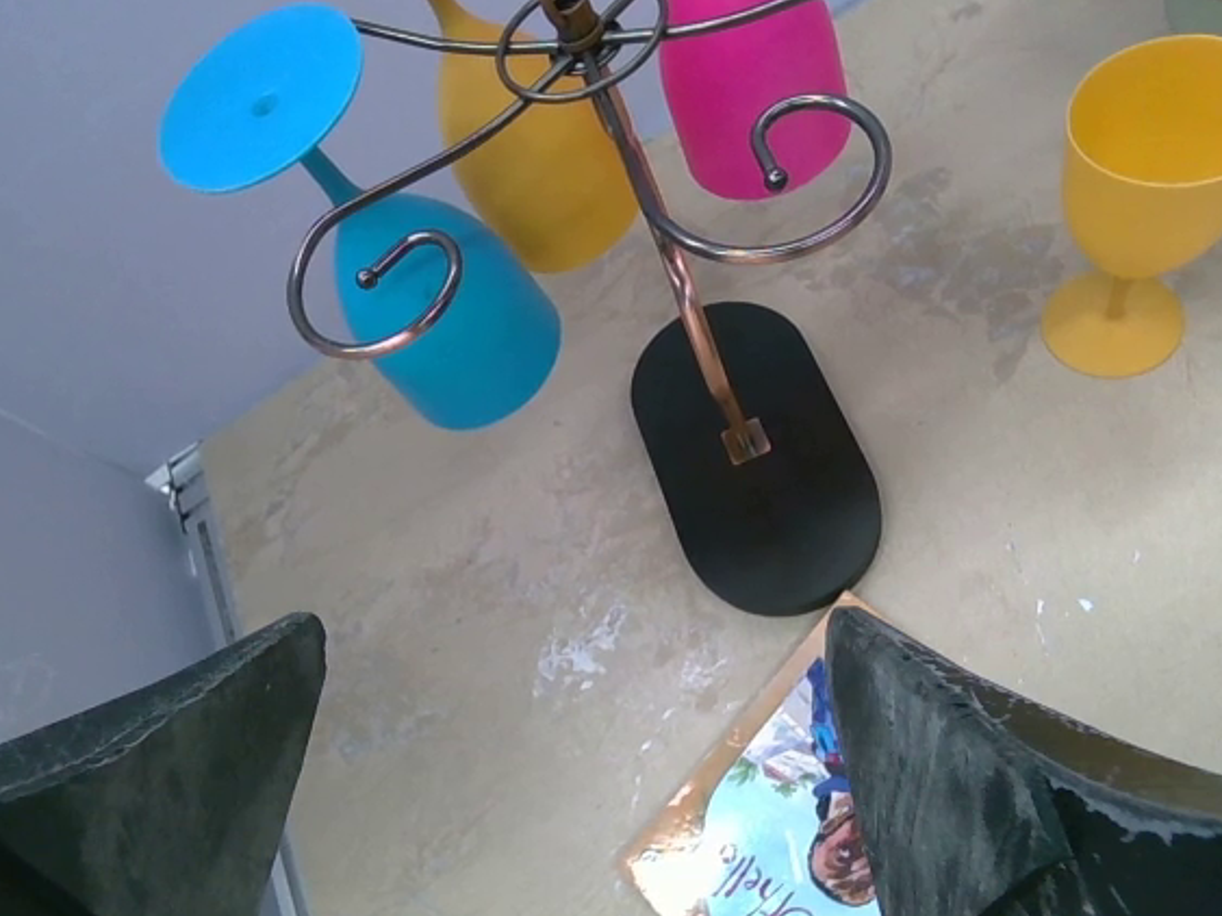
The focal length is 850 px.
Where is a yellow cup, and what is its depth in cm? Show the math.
Pixel: (1179, 122)
Opposite edges: (1056, 354), (1220, 38)
Size in pixels = sqrt((1220 - 1056)^2 + (354 - 38)^2) = 356 px
Real size ≈ 17.9 cm
Depth = focal length * real size / size in pixels = 850 * 17.9 / 356 = 42.7 cm
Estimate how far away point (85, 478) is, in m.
0.662
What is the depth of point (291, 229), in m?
0.624
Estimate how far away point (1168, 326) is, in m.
0.482
